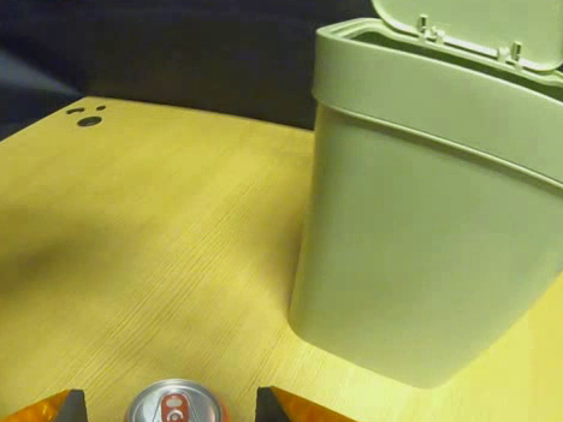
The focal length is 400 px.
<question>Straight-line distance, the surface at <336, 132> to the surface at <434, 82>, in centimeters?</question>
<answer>around 6.9 centimeters</answer>
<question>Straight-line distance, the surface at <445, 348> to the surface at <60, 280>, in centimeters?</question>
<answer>around 37.5 centimeters</answer>
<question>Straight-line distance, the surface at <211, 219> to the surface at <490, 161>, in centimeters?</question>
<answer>around 35.7 centimeters</answer>
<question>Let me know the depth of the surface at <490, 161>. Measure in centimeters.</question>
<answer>around 17.4 centimeters</answer>
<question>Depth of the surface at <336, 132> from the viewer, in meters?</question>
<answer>around 0.214 meters</answer>
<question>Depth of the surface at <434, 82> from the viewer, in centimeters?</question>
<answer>around 16.6 centimeters</answer>
